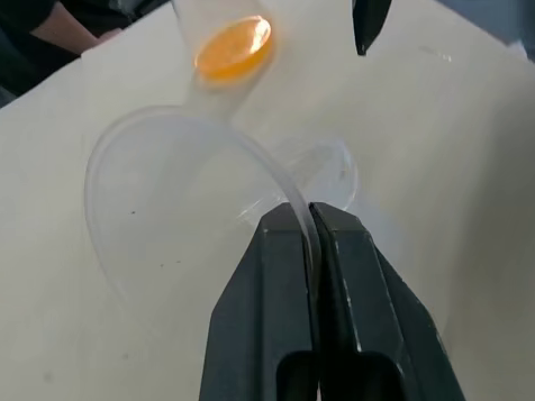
Measured end to end, the orange liquid is approximately 0.09m.
The camera sees the orange liquid at a depth of 0.46m.
